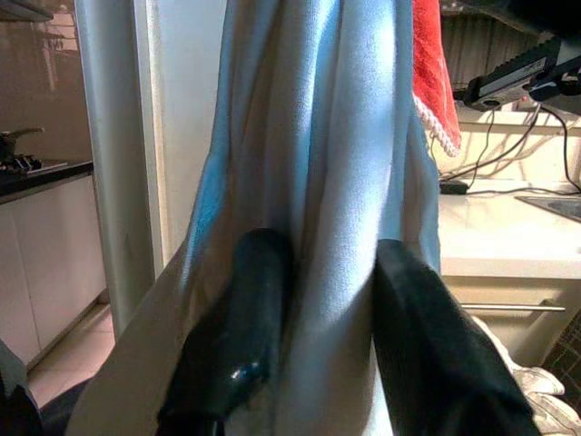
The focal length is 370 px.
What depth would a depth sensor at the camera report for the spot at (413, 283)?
Roughly 7.0cm.
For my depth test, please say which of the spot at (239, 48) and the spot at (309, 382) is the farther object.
I think the spot at (239, 48).
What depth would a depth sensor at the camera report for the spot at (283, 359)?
The camera is 7.3cm from the spot at (283, 359).
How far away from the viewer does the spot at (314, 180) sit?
Maybe 8.3cm.
